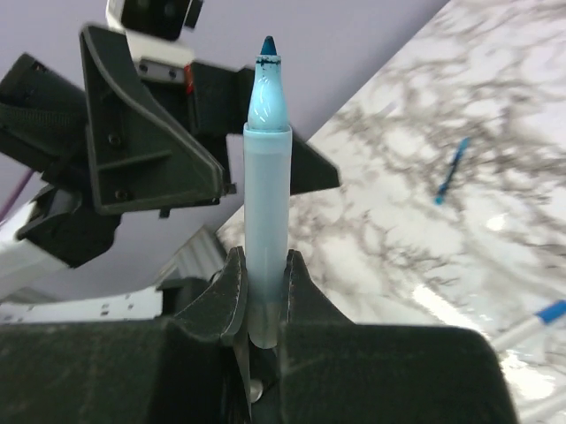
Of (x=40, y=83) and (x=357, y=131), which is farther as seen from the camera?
(x=357, y=131)

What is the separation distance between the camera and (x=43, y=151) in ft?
0.817

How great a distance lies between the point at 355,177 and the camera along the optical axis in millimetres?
585

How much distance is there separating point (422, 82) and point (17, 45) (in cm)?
63.5

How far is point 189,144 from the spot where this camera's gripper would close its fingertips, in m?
0.062

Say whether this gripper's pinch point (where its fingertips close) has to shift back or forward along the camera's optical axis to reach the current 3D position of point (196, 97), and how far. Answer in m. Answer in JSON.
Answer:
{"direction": "forward", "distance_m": 0.084}

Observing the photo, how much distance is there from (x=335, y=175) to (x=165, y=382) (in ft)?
0.578

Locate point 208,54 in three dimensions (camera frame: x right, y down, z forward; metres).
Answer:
(-0.131, -0.272, 0.588)

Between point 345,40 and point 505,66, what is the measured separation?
295 mm

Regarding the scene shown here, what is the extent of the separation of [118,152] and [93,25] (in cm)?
6.6

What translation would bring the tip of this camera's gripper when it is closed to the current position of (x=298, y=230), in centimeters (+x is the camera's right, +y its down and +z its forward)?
(2.8, 0.9, 44.1)

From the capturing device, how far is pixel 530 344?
0.333 meters

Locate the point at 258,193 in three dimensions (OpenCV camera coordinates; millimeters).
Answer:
(-8, -6, 103)

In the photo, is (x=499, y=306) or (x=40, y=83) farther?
(x=499, y=306)

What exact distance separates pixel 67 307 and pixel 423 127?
57.0cm

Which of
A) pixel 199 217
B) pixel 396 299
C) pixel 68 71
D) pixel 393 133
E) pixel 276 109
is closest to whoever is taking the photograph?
pixel 276 109

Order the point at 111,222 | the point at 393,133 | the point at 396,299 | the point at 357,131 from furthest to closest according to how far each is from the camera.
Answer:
the point at 357,131
the point at 393,133
the point at 396,299
the point at 111,222

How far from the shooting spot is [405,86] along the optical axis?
646 millimetres

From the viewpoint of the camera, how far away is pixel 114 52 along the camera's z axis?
18.0 centimetres

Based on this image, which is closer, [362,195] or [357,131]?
[362,195]

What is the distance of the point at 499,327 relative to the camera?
35.5 cm

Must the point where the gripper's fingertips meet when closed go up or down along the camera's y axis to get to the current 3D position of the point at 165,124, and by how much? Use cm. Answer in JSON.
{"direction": "up", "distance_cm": 6.1}

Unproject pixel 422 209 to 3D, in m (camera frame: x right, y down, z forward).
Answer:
(0.190, -0.006, 0.482)

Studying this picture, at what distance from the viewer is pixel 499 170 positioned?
1.482 feet

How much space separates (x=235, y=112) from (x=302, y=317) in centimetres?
20.6

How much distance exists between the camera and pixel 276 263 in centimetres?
11.4

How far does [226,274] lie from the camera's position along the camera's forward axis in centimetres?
11.3
